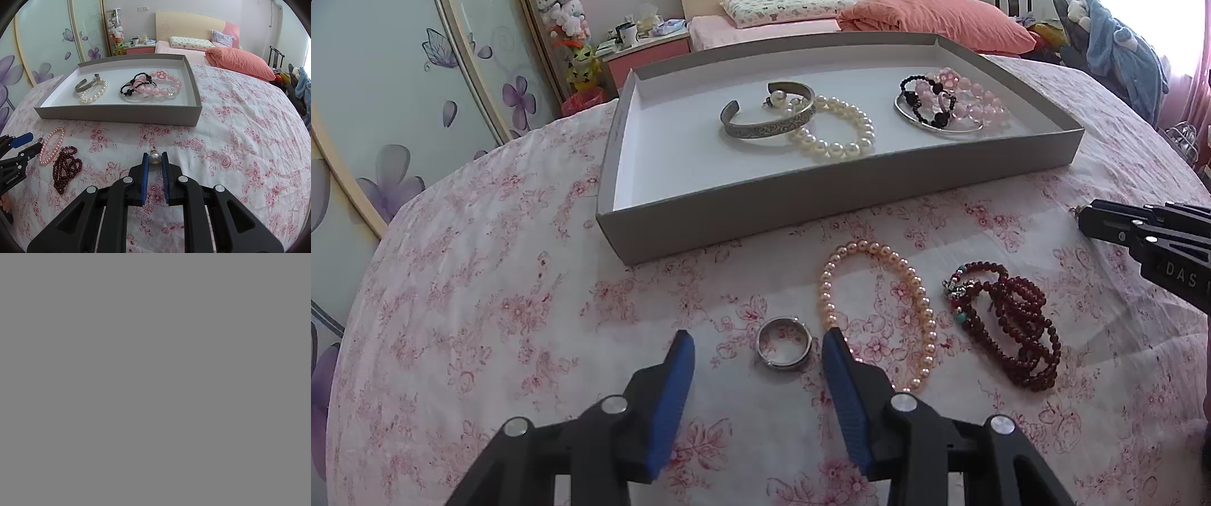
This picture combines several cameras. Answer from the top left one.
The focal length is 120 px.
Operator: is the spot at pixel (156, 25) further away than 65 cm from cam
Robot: yes
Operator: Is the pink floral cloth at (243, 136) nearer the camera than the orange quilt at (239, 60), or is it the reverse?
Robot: the pink floral cloth
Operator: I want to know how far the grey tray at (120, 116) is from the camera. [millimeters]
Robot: 151 mm
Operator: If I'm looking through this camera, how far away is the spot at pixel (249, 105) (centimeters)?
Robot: 18.2 cm
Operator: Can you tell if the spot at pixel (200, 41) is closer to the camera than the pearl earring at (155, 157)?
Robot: no
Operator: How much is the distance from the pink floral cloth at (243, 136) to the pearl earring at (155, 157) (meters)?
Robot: 0.131 m
